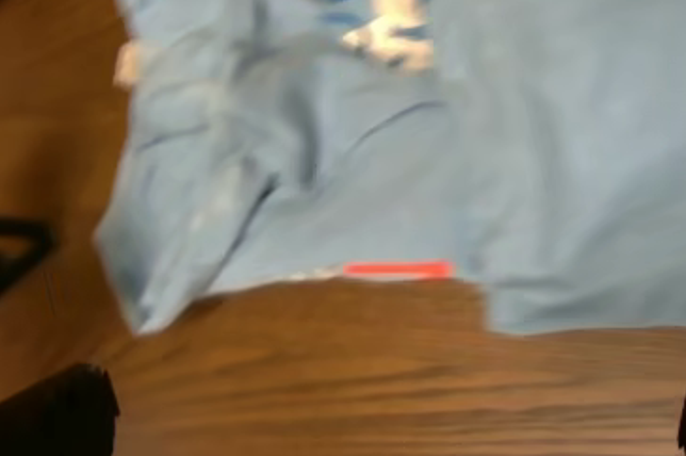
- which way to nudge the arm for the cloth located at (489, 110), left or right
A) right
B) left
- A)
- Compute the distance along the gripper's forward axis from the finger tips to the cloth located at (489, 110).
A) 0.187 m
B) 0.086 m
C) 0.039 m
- A)
